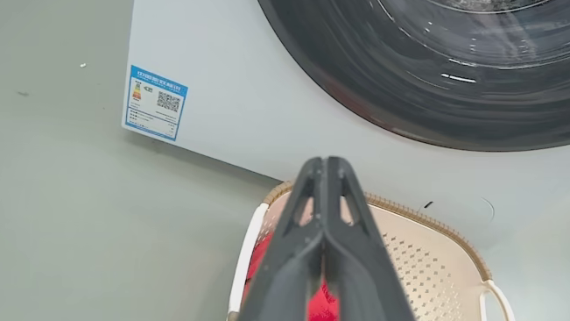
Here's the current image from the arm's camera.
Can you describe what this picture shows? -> A dark gray gripper is held over a beige basket with something red inside, next to a white front-loading machine with a round dark door and a blue and white label.
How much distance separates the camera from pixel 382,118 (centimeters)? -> Around 45.9 centimetres
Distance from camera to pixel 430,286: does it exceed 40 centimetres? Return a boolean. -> True
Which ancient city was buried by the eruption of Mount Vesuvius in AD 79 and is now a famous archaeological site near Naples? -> The city was Pompeii.
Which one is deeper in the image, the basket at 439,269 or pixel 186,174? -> Pixel 186,174
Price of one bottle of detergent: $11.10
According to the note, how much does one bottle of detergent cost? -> One bottle of detergent costs $11.10.
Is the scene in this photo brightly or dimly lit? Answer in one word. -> Brightly
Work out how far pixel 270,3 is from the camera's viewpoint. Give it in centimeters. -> Around 40.0 centimetres
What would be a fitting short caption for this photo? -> Gripper above a laundry basket
